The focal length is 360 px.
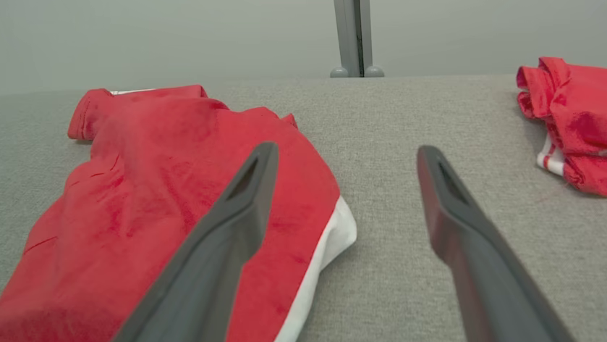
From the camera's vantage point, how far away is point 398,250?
198 millimetres

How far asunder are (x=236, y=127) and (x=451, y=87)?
0.228m

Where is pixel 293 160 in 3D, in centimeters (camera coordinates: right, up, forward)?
(-0.6, 0.7, 21.9)

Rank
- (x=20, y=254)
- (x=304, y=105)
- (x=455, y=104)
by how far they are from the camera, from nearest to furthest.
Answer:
(x=20, y=254)
(x=455, y=104)
(x=304, y=105)

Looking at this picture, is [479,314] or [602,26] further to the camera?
[602,26]

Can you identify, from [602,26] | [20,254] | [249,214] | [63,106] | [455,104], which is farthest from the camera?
[602,26]

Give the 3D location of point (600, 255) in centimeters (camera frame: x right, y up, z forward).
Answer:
(15.9, -4.7, 17.2)

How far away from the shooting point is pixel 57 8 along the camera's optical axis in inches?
29.29

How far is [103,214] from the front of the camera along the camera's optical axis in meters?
0.194

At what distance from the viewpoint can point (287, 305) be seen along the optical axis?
6.56 inches

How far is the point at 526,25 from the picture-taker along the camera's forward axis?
0.530 m

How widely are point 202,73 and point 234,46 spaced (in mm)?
106

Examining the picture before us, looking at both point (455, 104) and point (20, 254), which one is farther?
point (455, 104)

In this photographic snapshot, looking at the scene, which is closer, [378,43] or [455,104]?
[455,104]

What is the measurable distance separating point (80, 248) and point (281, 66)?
580 millimetres

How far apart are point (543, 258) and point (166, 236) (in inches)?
7.55

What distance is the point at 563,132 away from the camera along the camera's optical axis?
0.203m

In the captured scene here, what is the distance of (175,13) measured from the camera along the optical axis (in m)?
0.684

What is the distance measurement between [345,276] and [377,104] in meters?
0.185

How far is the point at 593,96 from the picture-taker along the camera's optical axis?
23.2 cm

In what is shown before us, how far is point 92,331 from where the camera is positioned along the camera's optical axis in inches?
6.23

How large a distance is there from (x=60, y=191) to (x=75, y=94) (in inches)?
9.73

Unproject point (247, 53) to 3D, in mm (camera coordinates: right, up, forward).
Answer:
(-111, 234, 703)
